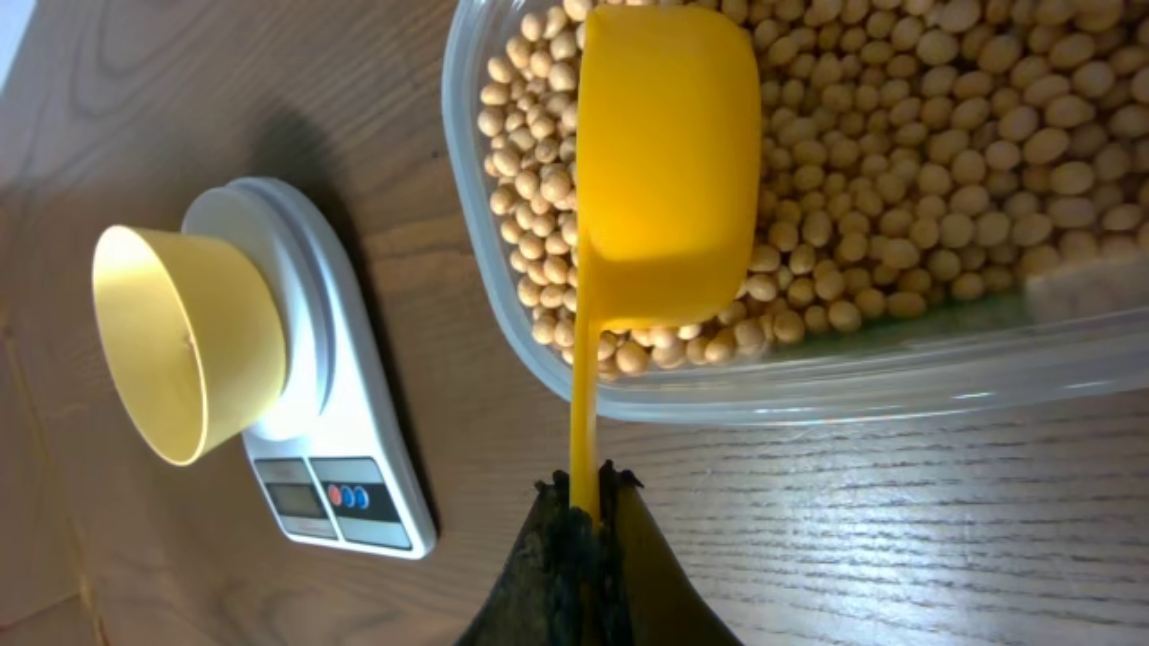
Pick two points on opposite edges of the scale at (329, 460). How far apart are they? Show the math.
Actual size ~ 21.7 cm
Opposite edges: (242, 178), (359, 552)
Size in the image = sqrt((359 - 242)**2 + (552 - 178)**2) = 392 px
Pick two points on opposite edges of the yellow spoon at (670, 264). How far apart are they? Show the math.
Actual size ~ 3.2 cm
Opposite edges: (580, 263), (745, 266)
Size in the image = sqrt((745 - 580)**2 + (266 - 263)**2) = 165 px
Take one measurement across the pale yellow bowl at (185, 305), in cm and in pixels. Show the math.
Actual size ~ 9.8 cm
Opposite edges: (157, 232), (226, 438)
Size in the image = sqrt((226 - 157)**2 + (438 - 232)**2) = 217 px
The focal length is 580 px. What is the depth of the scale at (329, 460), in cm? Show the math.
Distance from the camera = focal length * actual size / size in the image = 580 * 21.7 / 392 = 32.1 cm
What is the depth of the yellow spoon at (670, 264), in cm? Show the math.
Distance from the camera = focal length * actual size / size in the image = 580 * 3.2 / 165 = 11.2 cm
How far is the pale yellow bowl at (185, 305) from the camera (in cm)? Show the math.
Distance from the camera = focal length * actual size / size in the image = 580 * 9.8 / 217 = 26.2 cm
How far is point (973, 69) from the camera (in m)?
0.12
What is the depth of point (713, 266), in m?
0.11
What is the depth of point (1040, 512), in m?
0.15
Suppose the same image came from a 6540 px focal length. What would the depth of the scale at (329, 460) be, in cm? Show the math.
Distance from the camera = focal length * actual size / size in the image = 6540 * 21.7 / 392 = 362.0 cm
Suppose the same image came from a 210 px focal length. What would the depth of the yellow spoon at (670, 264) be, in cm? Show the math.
Distance from the camera = focal length * actual size / size in the image = 210 * 3.2 / 165 = 4.1 cm
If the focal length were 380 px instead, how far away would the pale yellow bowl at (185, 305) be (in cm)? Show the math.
Distance from the camera = focal length * actual size / size in the image = 380 * 9.8 / 217 = 17.2 cm
